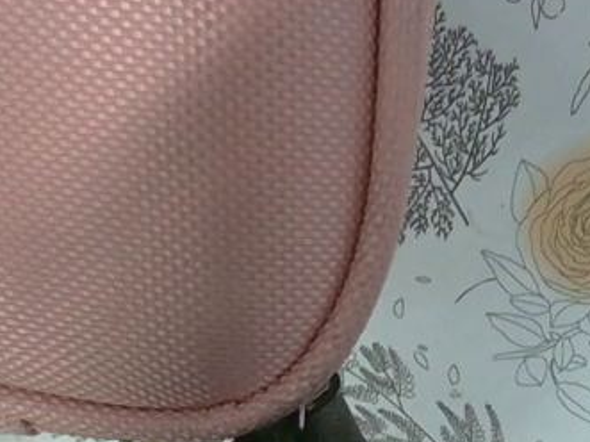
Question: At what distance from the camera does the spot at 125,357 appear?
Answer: 0.102 m.

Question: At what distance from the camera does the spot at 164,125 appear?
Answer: 0.094 m.

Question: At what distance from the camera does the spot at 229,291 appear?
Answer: 0.100 m.

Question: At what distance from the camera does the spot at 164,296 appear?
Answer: 0.100 m.

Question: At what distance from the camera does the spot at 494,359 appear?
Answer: 0.206 m.

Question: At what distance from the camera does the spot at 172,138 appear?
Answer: 0.095 m.

